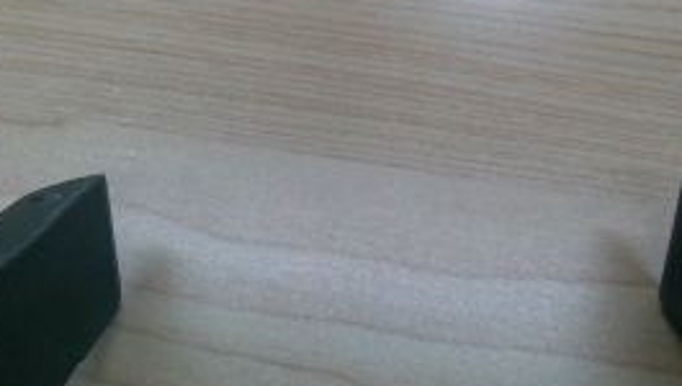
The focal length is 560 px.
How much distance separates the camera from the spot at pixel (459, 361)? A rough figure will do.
In this image, the depth of the spot at pixel (459, 361) is roughly 93 mm.

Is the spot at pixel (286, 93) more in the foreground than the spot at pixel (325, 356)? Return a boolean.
false

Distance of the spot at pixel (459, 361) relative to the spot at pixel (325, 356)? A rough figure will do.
The distance separating the spot at pixel (325, 356) and the spot at pixel (459, 361) is roughly 22 mm.

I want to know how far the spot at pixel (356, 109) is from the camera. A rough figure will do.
The photo places the spot at pixel (356, 109) at a depth of 113 mm.

